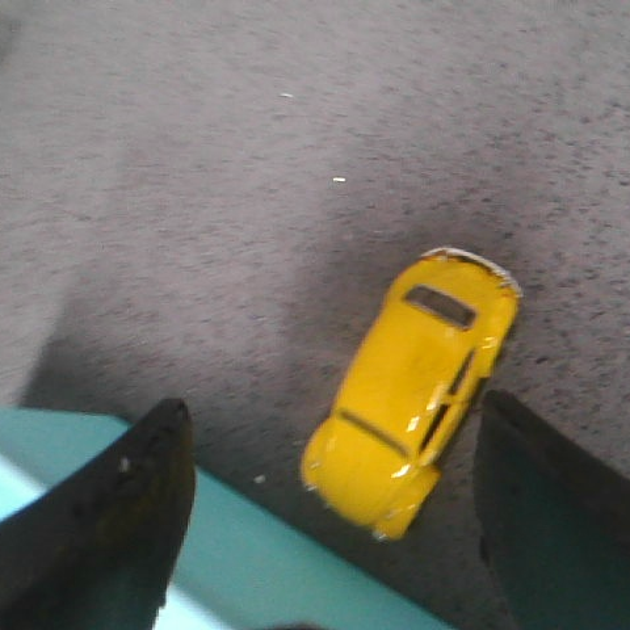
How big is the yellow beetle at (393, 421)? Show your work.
Physical size ~ 10.4 cm
Edges: (344, 516), (480, 257)
Size in pixels = sqrt((480 - 344)**2 + (516 - 257)**2) = 293 px
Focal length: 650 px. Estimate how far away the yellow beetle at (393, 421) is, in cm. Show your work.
Distance from the camera = focal length * physical size / size in pixels = 650 * 10.4 / 293 = 23.1 cm
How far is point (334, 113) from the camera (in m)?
0.283
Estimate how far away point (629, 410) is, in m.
0.224
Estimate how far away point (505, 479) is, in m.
0.099
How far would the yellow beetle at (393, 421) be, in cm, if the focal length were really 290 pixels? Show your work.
Distance from the camera = focal length * physical size / size in pixels = 290 * 10.4 / 293 = 10.3 cm
